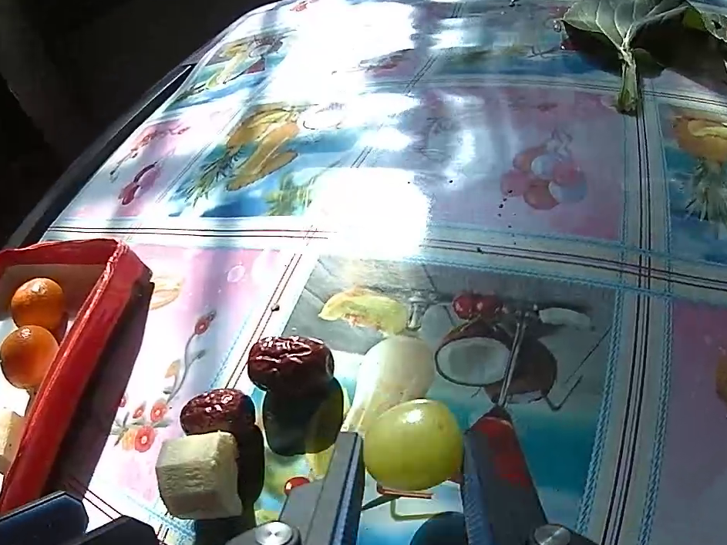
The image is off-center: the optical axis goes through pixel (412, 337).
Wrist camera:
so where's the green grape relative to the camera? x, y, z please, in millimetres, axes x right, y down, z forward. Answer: (1, 27, 110)
